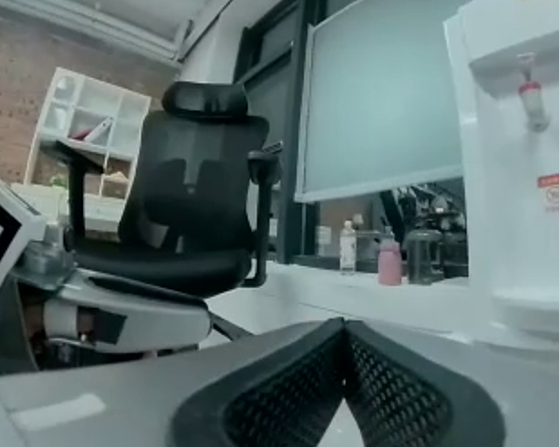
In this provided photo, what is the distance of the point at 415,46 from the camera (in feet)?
3.315

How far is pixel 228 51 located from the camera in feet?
7.726

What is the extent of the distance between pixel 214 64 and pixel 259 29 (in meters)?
0.590

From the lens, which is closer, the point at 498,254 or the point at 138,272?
the point at 498,254

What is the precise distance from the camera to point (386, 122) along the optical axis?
113.9 centimetres

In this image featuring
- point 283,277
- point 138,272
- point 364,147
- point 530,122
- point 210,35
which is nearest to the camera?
point 530,122

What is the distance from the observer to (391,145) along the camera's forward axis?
1.116 metres

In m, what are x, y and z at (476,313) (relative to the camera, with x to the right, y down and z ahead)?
(0.211, 0.108, 0.248)

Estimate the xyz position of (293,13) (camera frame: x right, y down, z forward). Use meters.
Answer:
(0.046, -1.827, 2.007)

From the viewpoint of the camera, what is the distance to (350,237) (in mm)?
1082

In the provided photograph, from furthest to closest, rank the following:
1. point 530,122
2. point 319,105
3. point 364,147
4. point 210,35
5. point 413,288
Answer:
point 210,35 > point 319,105 > point 364,147 > point 413,288 > point 530,122

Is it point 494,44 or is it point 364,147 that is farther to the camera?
point 364,147

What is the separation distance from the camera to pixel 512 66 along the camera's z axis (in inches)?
8.49

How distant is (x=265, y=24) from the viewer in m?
2.267

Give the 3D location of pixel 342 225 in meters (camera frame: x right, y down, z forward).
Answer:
(0.327, 0.013, 1.407)

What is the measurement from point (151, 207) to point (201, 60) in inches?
83.66

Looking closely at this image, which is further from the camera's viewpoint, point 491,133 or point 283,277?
point 283,277

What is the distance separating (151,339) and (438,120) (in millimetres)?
1158

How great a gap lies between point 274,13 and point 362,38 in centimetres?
134.1

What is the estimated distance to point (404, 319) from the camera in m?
0.671

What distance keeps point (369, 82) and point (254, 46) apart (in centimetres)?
174.6

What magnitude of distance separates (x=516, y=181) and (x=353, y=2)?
1.752 m

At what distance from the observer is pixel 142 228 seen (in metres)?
0.992
